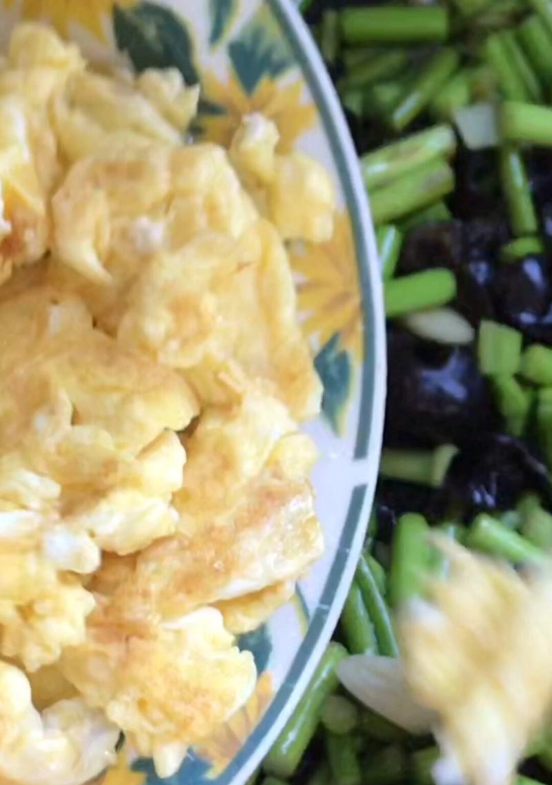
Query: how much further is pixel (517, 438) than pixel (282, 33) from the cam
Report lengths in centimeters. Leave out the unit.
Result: 6.9
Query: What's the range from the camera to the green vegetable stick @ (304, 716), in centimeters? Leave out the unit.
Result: 38.3
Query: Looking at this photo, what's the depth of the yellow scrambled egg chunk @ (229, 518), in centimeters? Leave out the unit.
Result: 31.0
